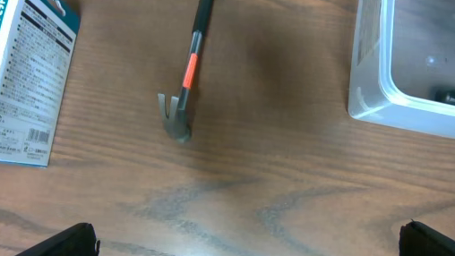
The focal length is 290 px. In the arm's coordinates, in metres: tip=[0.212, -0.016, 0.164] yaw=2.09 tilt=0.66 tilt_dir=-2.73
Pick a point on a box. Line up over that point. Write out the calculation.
Box: pixel (21, 56)
Where the gripper would land: (239, 209)
Offset right in the image ≈ -0.170 m
Offset up in the image ≈ 0.112 m
Image right, in the arm's axes = (cos(yaw), sin(yaw)) = (cos(2.09), sin(2.09)) = (-0.496, 0.868)
Image up, in the arm's axes = (-sin(yaw), cos(yaw)) = (-0.868, -0.496)
Move = offset right × image right + offset up × image up = -0.170 × (-0.496, 0.868) + 0.112 × (-0.868, -0.496) = (-0.013, -0.203) m
New position = tip + move = (0.212, -0.016) + (-0.013, -0.203) = (0.199, -0.219) m
Length of the move = √((-0.013)² + (-0.203)²) = 0.203 m
Lined up before moving (within 0.02 m)? 0.203 ≥ 0.02, so no
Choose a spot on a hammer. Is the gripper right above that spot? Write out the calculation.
Hammer: pixel (175, 115)
Where the gripper would land: (239, 209)
Offset right in the image ≈ -0.058 m
Offset up in the image ≈ 0.079 m
Image right, in the arm's axes = (cos(yaw), sin(yaw)) = (cos(2.09), sin(2.09)) = (-0.496, 0.868)
Image up, in the arm's axes = (-sin(yaw), cos(yaw)) = (-0.868, -0.496)
Move = offset right × image right + offset up × image up = -0.058 × (-0.496, 0.868) + 0.079 × (-0.868, -0.496) = (-0.040, -0.090) m
New position = tip + move = (0.212, -0.016) + (-0.040, -0.090) = (0.172, -0.106) m
Length of the move = √((-0.040)² + (-0.090)²) = 0.098 m
Lined up (within 0.02 m)? 0.098 ≥ 0.02, so no
